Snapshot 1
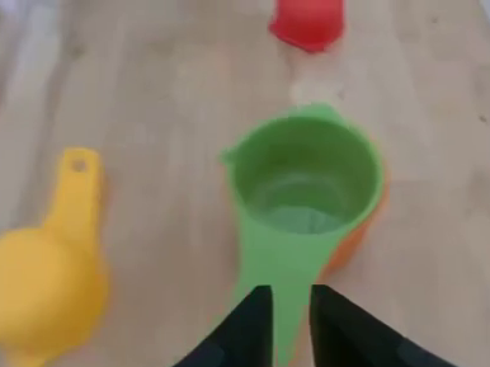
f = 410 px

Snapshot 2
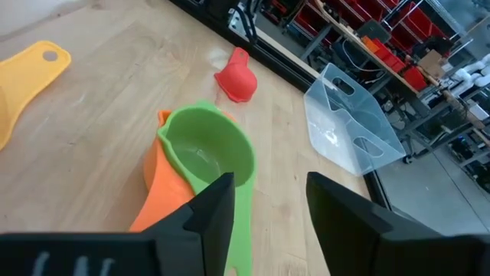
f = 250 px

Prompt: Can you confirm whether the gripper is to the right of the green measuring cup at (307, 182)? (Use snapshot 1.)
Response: no

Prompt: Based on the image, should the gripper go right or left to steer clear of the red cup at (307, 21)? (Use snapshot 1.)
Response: left

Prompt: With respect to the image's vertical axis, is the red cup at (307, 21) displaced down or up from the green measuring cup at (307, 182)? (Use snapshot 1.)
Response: up

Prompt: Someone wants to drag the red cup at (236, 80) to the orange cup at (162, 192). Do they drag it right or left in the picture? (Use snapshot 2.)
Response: left

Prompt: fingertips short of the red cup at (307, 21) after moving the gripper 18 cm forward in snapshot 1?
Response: yes

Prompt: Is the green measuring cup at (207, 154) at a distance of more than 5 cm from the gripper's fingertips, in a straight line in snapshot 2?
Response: yes

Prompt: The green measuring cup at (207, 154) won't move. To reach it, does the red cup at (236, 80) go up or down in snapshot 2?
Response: down

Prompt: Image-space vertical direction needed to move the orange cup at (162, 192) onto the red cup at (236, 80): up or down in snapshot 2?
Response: up

